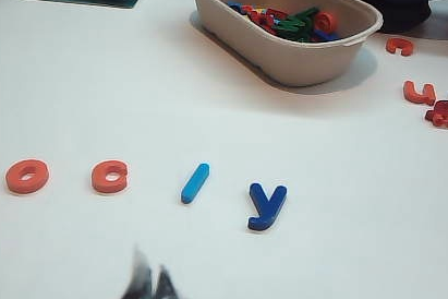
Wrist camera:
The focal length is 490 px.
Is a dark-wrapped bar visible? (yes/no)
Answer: no
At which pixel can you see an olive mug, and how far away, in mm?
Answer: I don't see an olive mug.
What's the approach distance from the fingertips to the light-blue bar? Reply in plain English.
Answer: Along where the gripper points, the separation between its tips and the light-blue bar is 168 mm.
